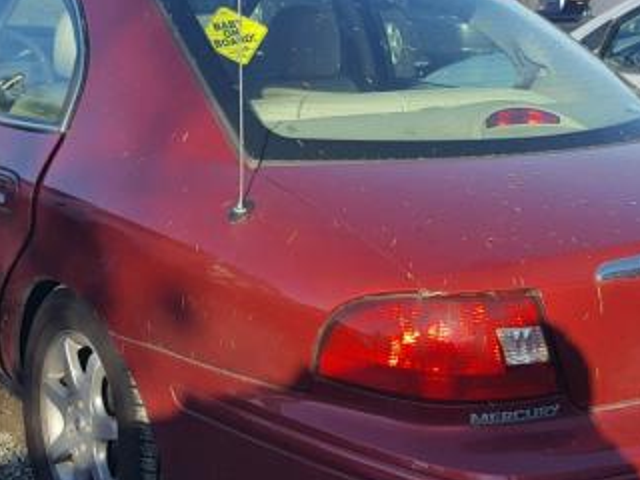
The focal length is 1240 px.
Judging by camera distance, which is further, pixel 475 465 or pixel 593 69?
pixel 593 69

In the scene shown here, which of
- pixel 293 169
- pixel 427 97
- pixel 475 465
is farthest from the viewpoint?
pixel 427 97

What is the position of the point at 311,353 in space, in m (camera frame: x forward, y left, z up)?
(2.44, 0.02, -0.22)

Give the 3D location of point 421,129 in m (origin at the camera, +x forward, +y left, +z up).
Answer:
(3.03, -0.25, 0.27)

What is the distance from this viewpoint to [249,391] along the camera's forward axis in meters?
2.55

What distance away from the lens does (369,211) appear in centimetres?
256

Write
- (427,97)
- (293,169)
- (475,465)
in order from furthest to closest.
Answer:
(427,97) → (293,169) → (475,465)

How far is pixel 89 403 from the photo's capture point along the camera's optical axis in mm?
3160

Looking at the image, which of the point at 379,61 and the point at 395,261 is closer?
the point at 395,261

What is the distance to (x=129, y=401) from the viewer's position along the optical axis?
290 cm

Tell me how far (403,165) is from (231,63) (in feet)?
1.76

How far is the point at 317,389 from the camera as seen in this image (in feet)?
8.05

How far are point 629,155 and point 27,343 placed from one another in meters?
1.66

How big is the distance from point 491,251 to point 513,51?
132 centimetres

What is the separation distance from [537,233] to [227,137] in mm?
757

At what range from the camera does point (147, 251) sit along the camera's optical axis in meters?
2.76

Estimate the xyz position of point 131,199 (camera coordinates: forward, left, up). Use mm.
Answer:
(2848, 434, 94)

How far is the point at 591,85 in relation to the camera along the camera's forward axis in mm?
3541

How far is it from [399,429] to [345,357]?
0.17 metres

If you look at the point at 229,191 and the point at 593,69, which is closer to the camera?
the point at 229,191

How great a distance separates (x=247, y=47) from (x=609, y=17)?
2.98 metres

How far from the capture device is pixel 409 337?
93.0 inches

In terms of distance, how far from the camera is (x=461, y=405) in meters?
2.37
